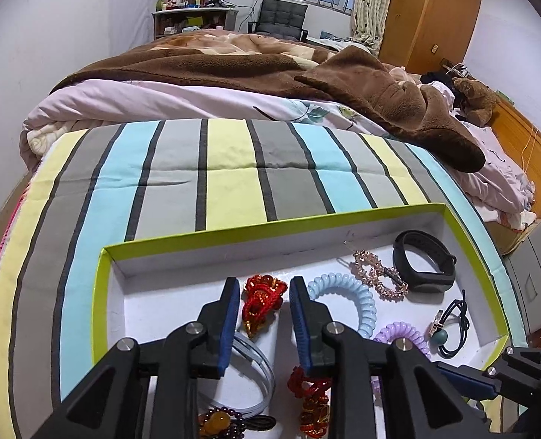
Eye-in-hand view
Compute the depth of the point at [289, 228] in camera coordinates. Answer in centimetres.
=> 13.3 cm
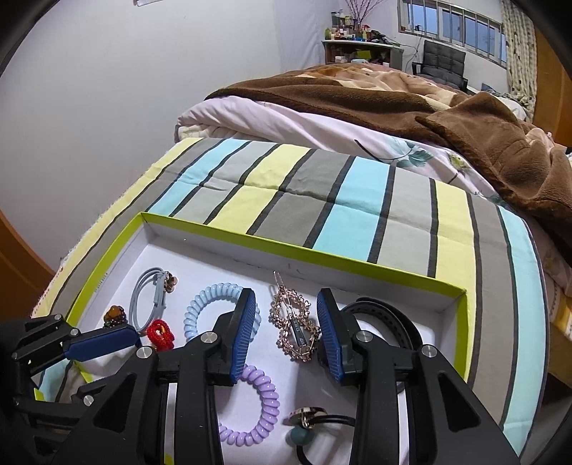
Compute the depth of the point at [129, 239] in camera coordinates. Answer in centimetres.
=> 17.6 cm
